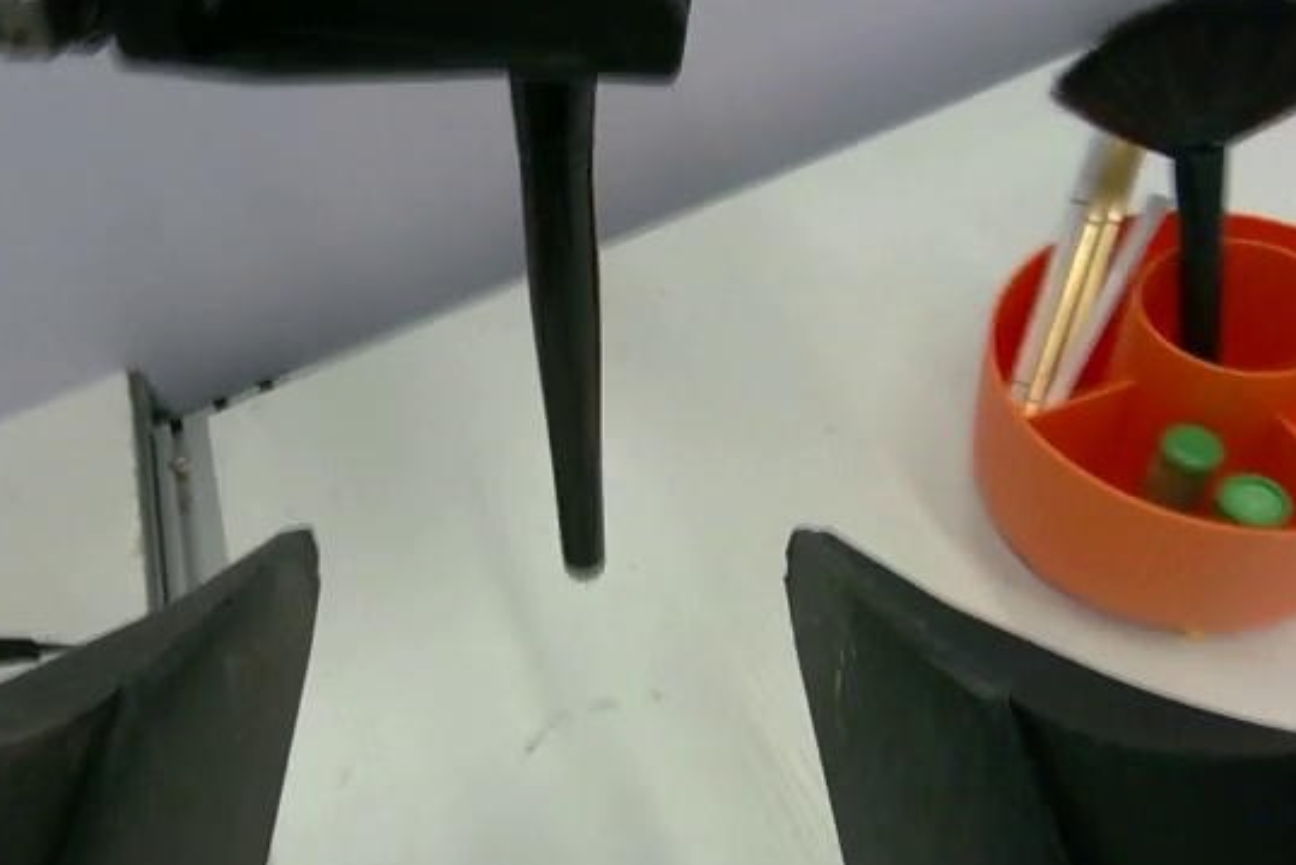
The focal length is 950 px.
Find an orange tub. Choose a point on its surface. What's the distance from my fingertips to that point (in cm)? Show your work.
Where the fingertips would meet: at (548, 556), depth ≈ 14.9 cm
Orange tub: at (1061, 473), depth ≈ 31.6 cm
Forward = object depth - fingertip depth = 31.6 - 14.9 = 16.7 cm
Right of the fingertips ≈ 17.0 cm
Down from the fingertips ≈ -0.1 cm
Straight-line distance = sqrt(forward^2 + right^2 + down^2) = sqrt(16.7^2 + 17.0^2 + (-0.1)^2) = 23.8 cm
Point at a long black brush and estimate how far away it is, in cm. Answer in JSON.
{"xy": [552, 109], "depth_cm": 15.9}
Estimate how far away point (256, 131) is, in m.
0.494
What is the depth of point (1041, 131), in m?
0.552
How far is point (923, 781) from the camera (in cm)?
9.4
